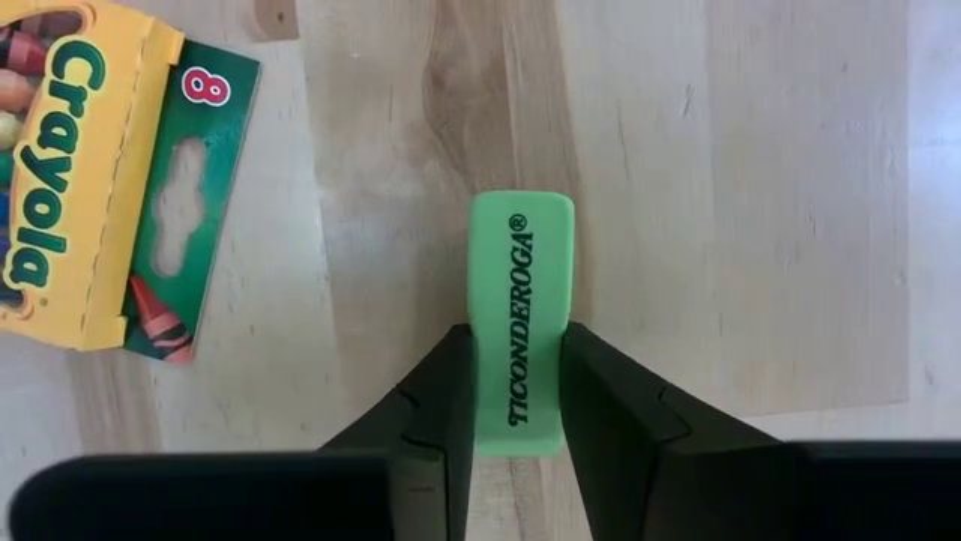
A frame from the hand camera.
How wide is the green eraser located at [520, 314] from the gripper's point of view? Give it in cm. 2.0
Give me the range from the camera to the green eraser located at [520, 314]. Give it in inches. 3.9
